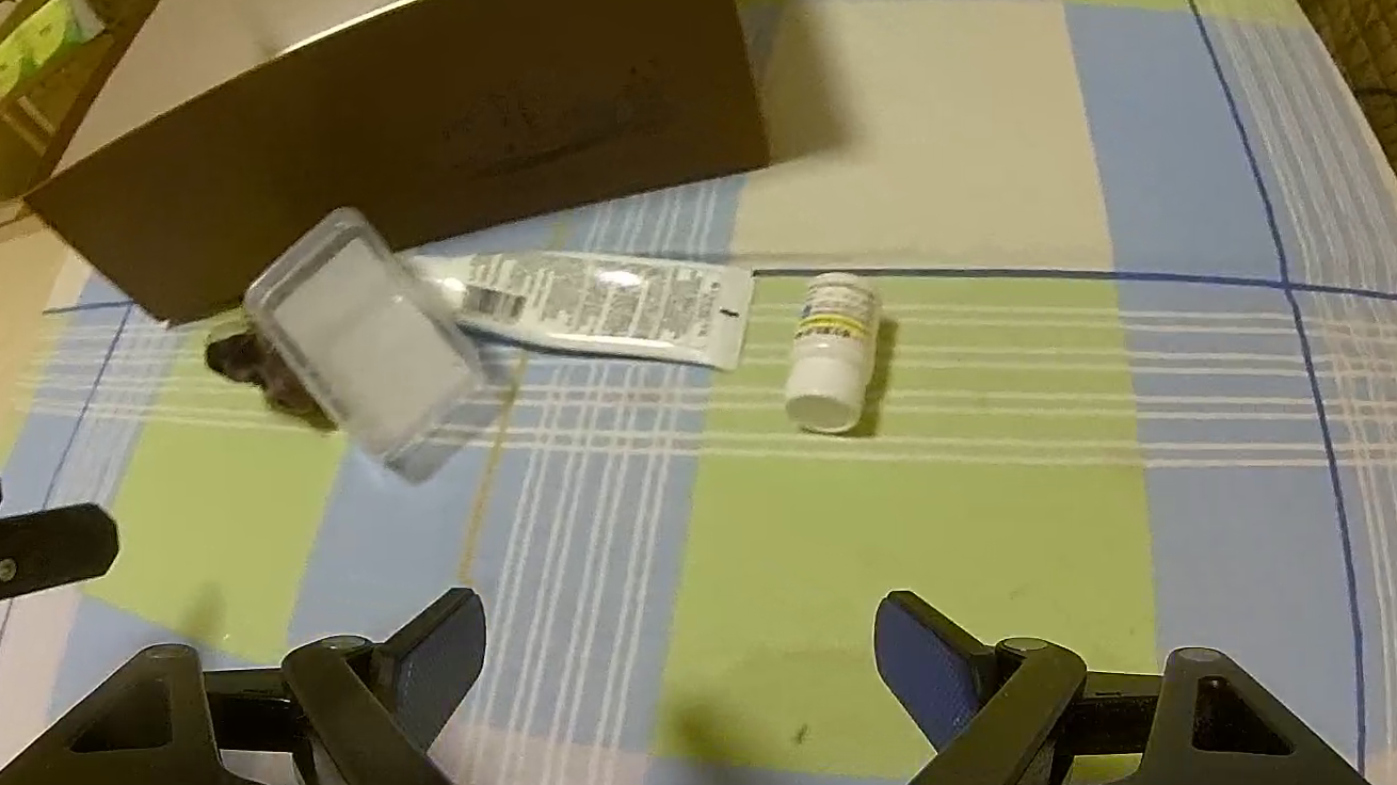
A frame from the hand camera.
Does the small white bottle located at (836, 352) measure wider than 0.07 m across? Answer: Nope.
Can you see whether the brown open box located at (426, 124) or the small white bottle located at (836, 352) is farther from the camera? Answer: The brown open box.
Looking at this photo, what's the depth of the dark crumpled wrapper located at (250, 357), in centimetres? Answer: 28.1 cm.
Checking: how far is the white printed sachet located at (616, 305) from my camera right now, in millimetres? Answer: 296 mm.
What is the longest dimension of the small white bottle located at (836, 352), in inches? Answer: 2.1 in.
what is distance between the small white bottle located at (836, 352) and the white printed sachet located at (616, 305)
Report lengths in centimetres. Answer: 9.2 cm.
